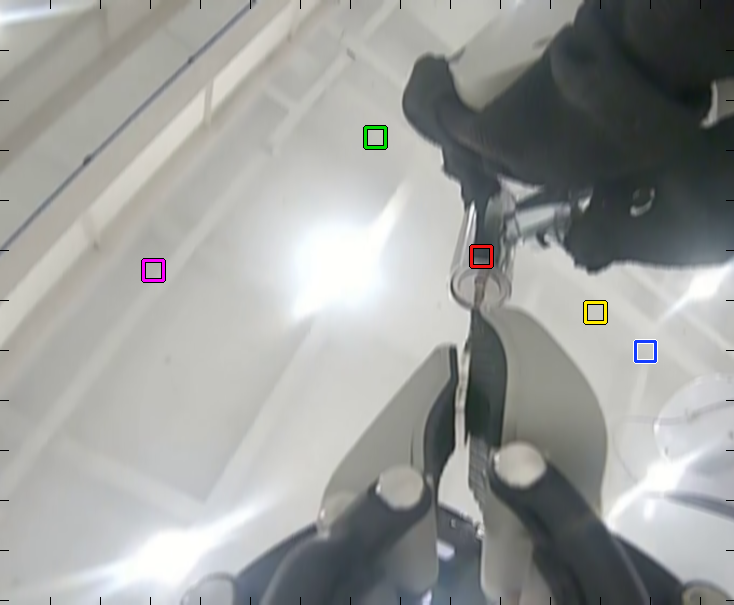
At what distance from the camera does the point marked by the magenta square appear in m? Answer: 3.59 m
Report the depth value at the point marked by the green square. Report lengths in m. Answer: 3.93 m
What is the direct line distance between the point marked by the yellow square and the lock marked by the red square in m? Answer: 4.08 m
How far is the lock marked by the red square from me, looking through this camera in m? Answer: 0.15 m
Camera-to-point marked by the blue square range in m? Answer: 3.79 m
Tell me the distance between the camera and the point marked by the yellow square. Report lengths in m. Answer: 3.82 m
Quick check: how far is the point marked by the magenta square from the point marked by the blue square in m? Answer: 3.61 m
